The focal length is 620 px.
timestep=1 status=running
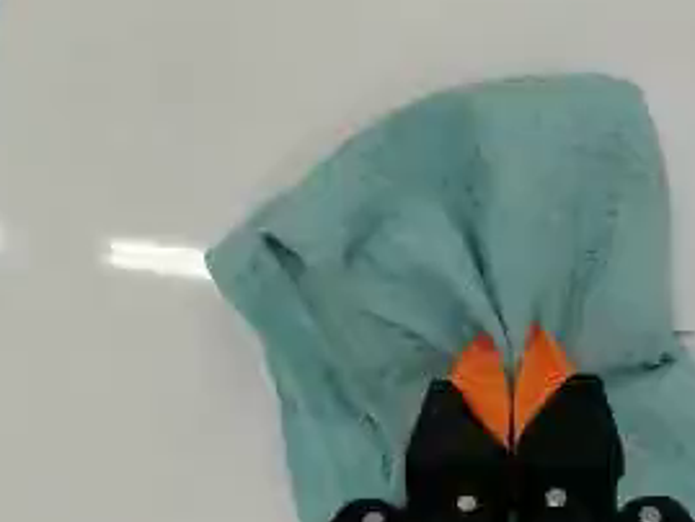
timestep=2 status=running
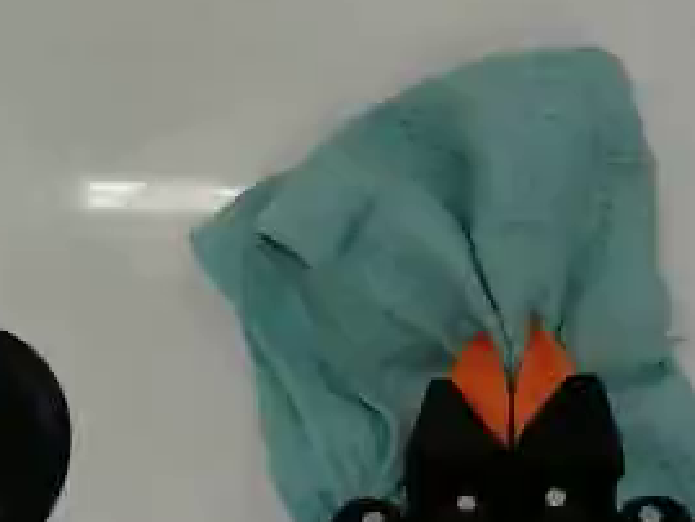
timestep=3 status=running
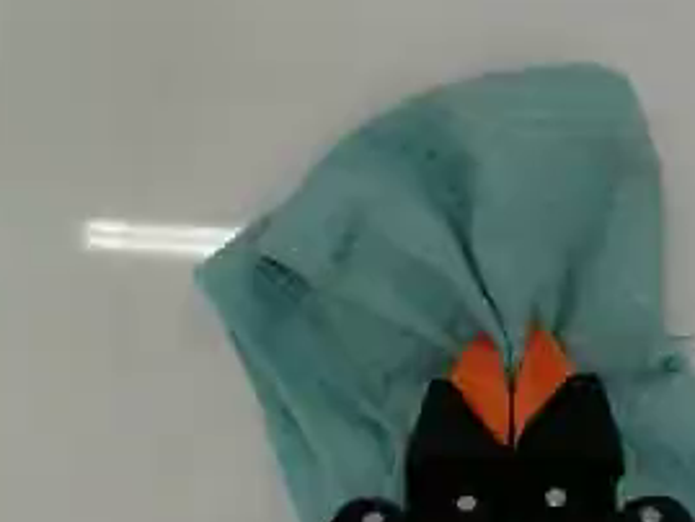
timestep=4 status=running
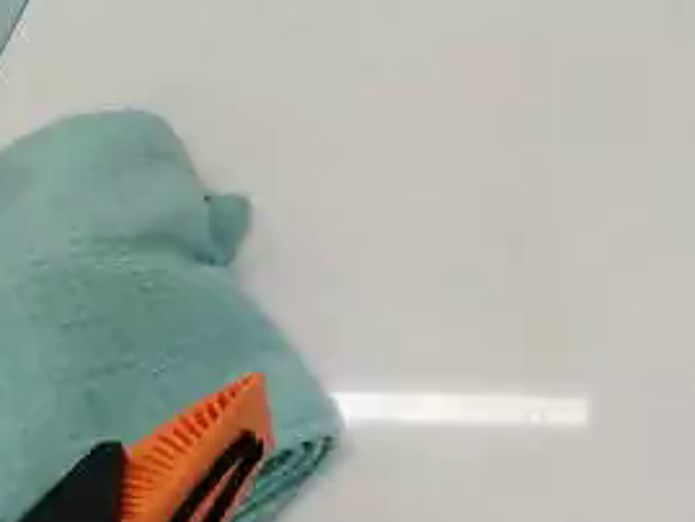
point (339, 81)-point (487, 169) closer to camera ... point (487, 169)
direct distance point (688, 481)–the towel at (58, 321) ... 259 millimetres
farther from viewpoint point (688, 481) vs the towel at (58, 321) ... the towel at (58, 321)
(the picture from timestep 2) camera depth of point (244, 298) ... 226 millimetres
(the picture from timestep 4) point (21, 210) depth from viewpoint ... 320 millimetres
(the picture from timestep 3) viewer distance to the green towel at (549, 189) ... 199 millimetres
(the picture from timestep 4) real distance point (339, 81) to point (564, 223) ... 162 millimetres
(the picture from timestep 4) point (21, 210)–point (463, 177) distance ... 203 millimetres
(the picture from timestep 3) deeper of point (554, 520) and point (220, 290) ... point (220, 290)
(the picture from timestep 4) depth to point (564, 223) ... 298 millimetres
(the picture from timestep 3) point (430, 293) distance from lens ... 198 millimetres
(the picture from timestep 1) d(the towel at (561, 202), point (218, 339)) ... 135 millimetres
